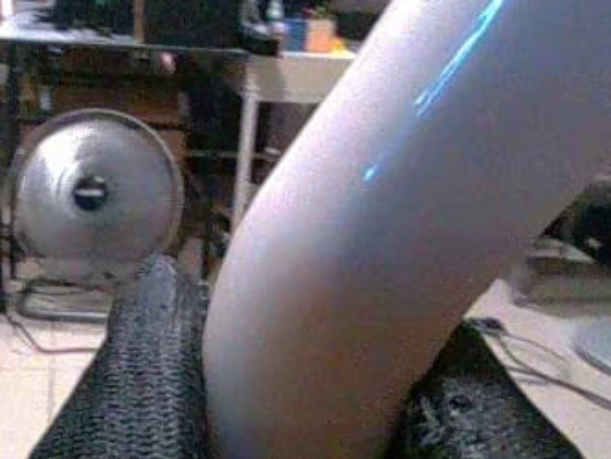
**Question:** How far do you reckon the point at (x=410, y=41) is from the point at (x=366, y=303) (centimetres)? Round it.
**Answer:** about 2 centimetres

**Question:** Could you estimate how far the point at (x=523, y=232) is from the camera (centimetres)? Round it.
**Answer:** about 7 centimetres

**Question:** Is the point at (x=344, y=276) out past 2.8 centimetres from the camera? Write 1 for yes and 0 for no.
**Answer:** 1

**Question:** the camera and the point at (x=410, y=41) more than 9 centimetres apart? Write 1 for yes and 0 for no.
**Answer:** 0

